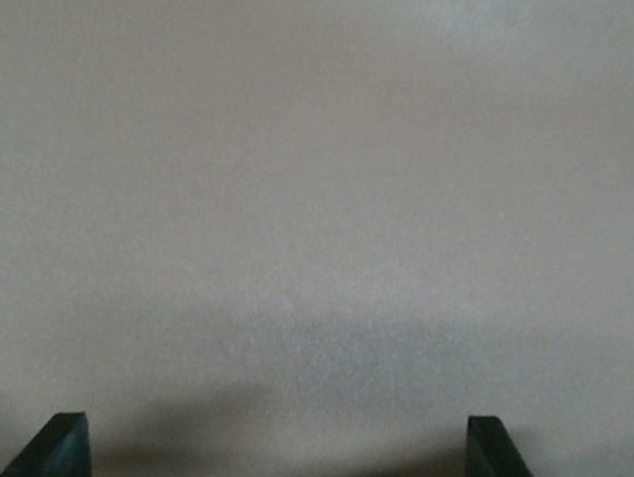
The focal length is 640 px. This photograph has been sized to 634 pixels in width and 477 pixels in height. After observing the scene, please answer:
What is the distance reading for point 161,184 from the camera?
0.202 metres

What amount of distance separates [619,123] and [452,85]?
87 mm

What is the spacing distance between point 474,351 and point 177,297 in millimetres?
111

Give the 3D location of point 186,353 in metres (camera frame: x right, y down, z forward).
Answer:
(-0.040, 0.035, 0.199)

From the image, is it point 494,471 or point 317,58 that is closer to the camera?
point 494,471

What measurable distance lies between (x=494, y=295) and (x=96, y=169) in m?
0.149

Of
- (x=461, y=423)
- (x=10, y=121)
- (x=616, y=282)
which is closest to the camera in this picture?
(x=10, y=121)

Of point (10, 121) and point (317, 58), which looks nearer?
point (10, 121)

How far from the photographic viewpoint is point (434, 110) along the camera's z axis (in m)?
0.243

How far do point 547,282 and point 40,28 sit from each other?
203 millimetres

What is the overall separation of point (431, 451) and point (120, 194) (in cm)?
13.7

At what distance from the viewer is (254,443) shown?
205mm

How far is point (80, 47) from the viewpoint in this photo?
0.196 meters

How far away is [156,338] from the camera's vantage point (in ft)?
0.645

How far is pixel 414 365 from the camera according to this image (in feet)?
0.751

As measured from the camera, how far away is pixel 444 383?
0.232m

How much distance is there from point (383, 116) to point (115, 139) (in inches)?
3.75

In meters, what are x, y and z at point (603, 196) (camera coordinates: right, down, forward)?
(0.121, -0.018, 0.270)

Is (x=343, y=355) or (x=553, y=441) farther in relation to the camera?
(x=553, y=441)

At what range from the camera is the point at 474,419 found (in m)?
0.147

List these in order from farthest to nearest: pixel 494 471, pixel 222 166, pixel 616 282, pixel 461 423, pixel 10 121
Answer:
pixel 616 282 → pixel 461 423 → pixel 222 166 → pixel 10 121 → pixel 494 471

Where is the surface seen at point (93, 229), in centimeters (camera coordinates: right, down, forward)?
(-6.7, -0.3, 19.3)

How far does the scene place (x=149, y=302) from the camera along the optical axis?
19.7 centimetres
